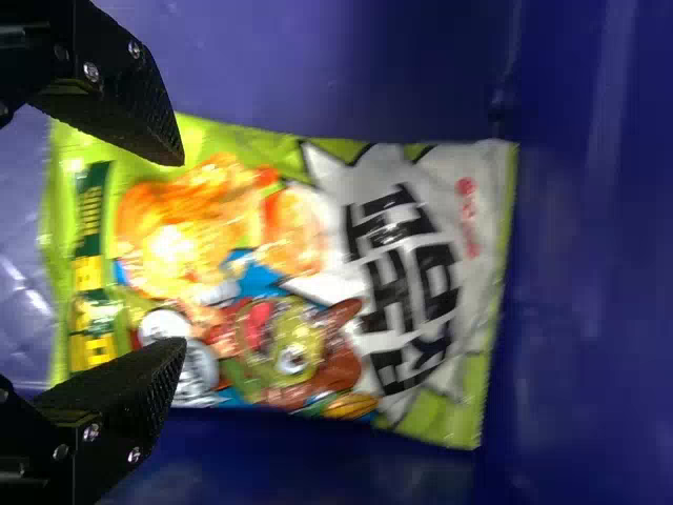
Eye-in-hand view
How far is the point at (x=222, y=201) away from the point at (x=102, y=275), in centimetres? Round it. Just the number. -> 7
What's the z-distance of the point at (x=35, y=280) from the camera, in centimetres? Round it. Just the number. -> 22
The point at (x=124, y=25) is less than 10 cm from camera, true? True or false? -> False.
